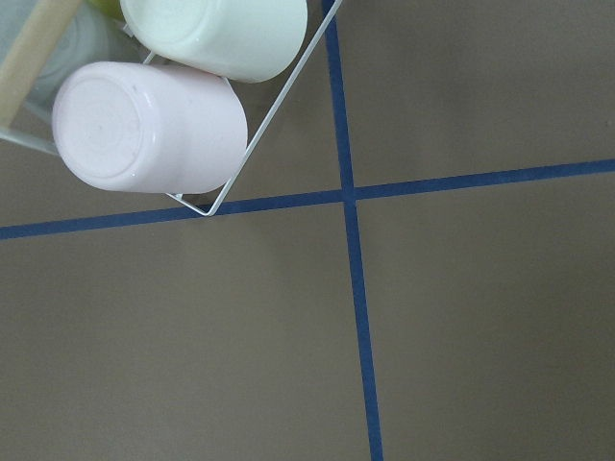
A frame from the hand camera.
Is the spot at pixel (286, 242) more in the foreground than the spot at pixel (175, 42)?
A. No
B. Yes
Answer: A
Give me the direct distance from the spot at pixel (11, 395) to the spot at pixel (480, 226).
A. 41.0 cm
B. 4.5 cm
C. 9.3 cm
D. 19.6 cm
Answer: A
Could you estimate how far the spot at pixel (398, 248) is from the camera?
A. 17.5 cm
B. 35.5 cm
Answer: B
what is distance of the spot at pixel (458, 82) to the camera
A. 9.7 cm
B. 18.4 cm
C. 66.6 cm
D. 35.0 cm
Answer: D
Is the spot at pixel (480, 226) at less than 80 cm from the camera?
A. No
B. Yes
Answer: B
Let me know the depth of the spot at pixel (11, 395).
A. 37.2 cm
B. 15.8 cm
C. 24.2 cm
Answer: A
